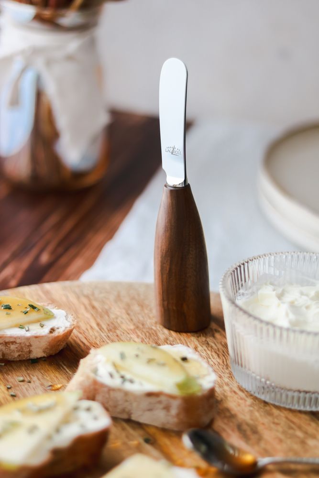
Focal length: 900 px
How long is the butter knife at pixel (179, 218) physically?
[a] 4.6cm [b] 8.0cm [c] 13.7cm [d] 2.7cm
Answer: [c] 13.7cm
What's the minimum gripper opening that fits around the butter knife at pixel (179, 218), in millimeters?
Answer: 21mm
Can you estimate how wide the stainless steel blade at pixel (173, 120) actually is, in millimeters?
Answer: 12mm
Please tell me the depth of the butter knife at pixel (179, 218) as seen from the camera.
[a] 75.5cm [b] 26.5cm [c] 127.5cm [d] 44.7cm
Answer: [d] 44.7cm
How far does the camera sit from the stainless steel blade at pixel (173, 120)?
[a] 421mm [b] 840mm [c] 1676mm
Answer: [a] 421mm
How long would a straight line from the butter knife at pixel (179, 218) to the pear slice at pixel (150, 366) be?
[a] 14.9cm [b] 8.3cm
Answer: [b] 8.3cm
